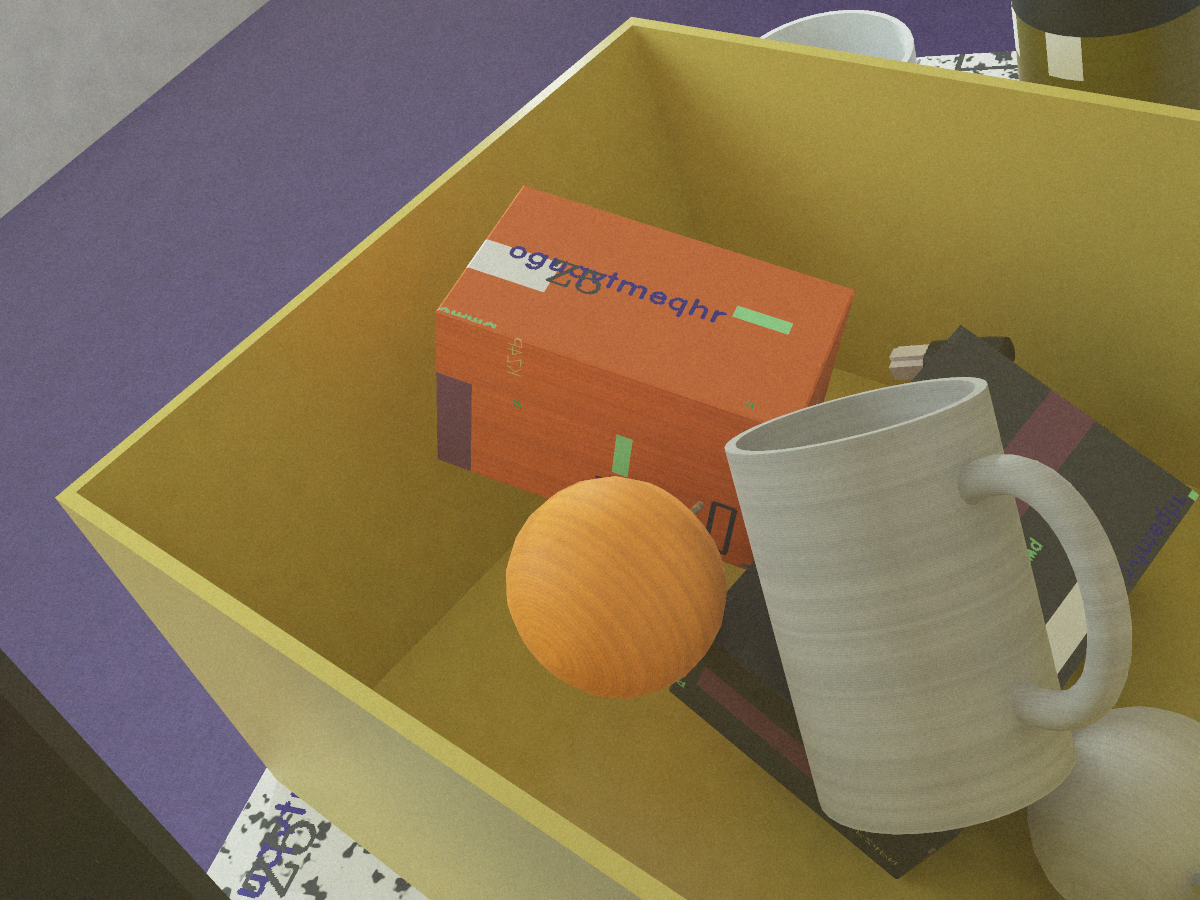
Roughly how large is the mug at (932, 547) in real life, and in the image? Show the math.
Real size ≈ 12.2 cm
Endpoints: (890, 386), (1004, 815)
Apparent size = sqrt((1004 - 890)^2 + (815 - 386)^2) = 444 px
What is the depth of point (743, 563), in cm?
49.5
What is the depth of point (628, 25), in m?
0.594
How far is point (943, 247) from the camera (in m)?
0.559
